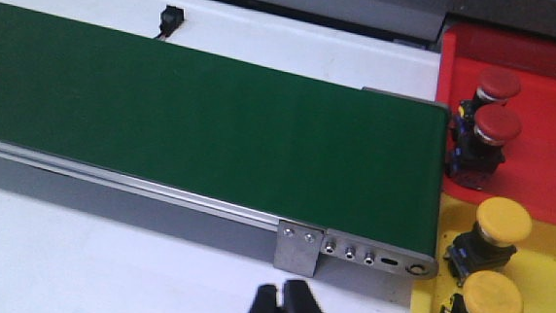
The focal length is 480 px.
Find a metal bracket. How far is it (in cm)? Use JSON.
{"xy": [297, 248], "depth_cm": 35.4}
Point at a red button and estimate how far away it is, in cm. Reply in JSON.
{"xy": [499, 83], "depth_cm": 42.1}
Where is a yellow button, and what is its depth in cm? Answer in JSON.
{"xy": [492, 297], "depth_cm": 30.1}
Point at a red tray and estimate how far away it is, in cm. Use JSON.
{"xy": [546, 173], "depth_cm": 46.2}
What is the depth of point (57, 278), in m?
0.373
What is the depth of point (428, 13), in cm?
52.8
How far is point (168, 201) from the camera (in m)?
0.351
